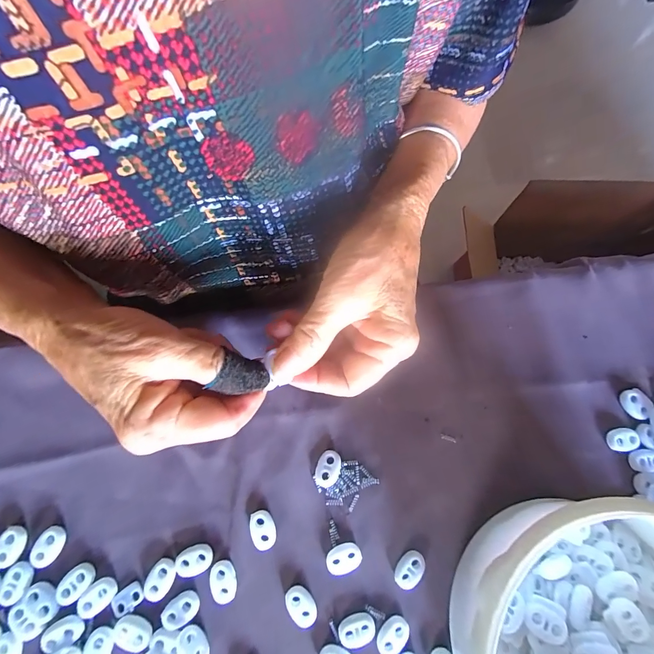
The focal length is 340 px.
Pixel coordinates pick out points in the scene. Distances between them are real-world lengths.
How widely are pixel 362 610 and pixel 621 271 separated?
1.032ft

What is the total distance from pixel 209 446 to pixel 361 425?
0.346ft

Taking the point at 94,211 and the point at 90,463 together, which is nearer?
the point at 94,211

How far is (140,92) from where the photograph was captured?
5.38 inches

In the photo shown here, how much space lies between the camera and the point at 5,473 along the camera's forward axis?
22.7cm

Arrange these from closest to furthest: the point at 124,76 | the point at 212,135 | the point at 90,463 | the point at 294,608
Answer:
the point at 124,76 < the point at 212,135 < the point at 294,608 < the point at 90,463

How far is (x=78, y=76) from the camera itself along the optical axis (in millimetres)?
125

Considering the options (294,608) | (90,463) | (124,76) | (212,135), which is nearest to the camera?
(124,76)

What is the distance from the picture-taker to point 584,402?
25.1 centimetres

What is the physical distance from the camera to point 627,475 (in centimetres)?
23.9

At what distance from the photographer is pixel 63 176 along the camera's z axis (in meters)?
0.157

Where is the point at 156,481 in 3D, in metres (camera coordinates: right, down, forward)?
(-0.113, 0.103, 0.227)

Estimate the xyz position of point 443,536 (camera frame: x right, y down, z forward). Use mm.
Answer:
(77, 138, 225)

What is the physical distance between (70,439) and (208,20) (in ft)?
0.855

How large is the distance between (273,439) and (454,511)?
130mm

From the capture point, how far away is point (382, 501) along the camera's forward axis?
22.9 cm

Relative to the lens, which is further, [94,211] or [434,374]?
[434,374]

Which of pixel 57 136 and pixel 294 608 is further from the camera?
pixel 294 608

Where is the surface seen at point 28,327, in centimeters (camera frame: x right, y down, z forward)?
(-15.3, 0.0, 17.5)

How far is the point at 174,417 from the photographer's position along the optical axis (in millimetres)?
168

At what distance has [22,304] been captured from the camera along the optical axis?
0.587 ft

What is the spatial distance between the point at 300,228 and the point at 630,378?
10.48 inches
